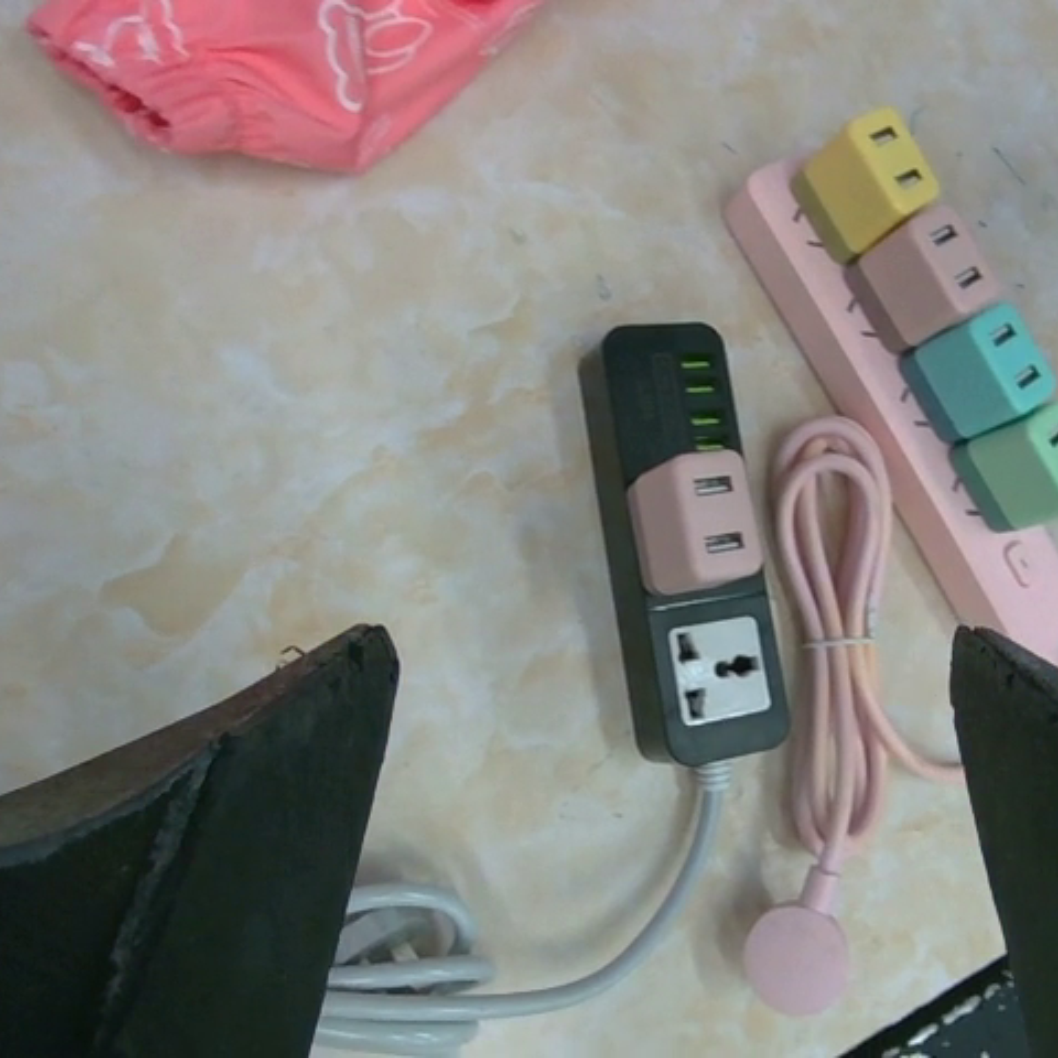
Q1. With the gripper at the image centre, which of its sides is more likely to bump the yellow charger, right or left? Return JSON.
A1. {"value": "right"}

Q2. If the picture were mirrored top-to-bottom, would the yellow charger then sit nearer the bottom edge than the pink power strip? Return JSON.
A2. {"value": "yes"}

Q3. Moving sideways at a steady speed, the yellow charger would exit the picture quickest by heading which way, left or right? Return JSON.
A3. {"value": "right"}

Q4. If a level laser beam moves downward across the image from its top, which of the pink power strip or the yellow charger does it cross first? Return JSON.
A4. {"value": "the yellow charger"}

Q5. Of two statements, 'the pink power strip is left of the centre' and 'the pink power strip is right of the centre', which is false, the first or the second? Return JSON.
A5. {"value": "the first"}

